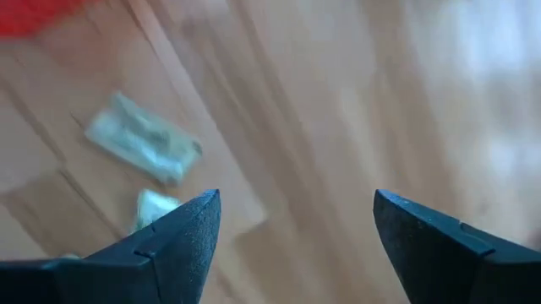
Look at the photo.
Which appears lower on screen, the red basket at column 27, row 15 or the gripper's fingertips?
the gripper's fingertips

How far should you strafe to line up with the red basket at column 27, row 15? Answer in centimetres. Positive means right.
-14.2

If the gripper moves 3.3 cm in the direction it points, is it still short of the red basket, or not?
yes

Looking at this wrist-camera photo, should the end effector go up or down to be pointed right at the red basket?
up

